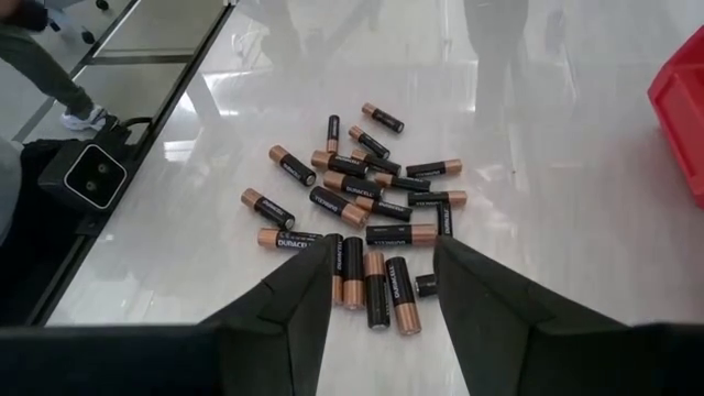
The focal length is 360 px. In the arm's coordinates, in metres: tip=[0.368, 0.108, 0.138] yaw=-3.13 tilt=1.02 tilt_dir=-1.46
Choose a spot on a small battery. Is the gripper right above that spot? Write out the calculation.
Small battery: pixel (446, 166)
Going straight down, the gripper lands at: (403, 358)
Offset right in the picture ≈ 0.045 m
Offset up in the picture ≈ 0.133 m
Picture right, in the arm's axes = (cos(yaw), sin(yaw)) = (cos(-3.13), sin(-3.13)) = (-1.000, -0.012)
Picture up, in the arm's axes = (-sin(yaw), cos(yaw)) = (0.012, -1.000)
Move = offset right × picture right + offset up × picture up = 0.045 × (-1.000, -0.012) + 0.133 × (0.012, -1.000) = (-0.043, -0.134) m
New position = tip + move = (0.368, 0.108) + (-0.043, -0.134) = (0.325, -0.026) m
Distance to move = √((-0.043)² + (-0.134)²) = 0.141 m
Lined up (within 0.02 m)? 0.141 ≥ 0.02, so no
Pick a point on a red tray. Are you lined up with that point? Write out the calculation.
Red tray: pixel (675, 92)
Going straight down, the gripper lands at: (403, 358)
Offset right in the picture ≈ 0.199 m
Offset up in the picture ≈ 0.149 m
Picture right, in the arm's axes = (cos(yaw), sin(yaw)) = (cos(-3.13), sin(-3.13)) = (-1.000, -0.012)
Picture up, in the arm's axes = (-sin(yaw), cos(yaw)) = (0.012, -1.000)
Move = offset right × picture right + offset up × picture up = 0.199 × (-1.000, -0.012) + 0.149 × (0.012, -1.000) = (-0.197, -0.151) m
New position = tip + move = (0.368, 0.108) + (-0.197, -0.151) = (0.171, -0.043) m
Distance to move = √((-0.197)² + (-0.151)²) = 0.248 m
Lined up (within 0.02 m)? 0.248 ≥ 0.02, so no
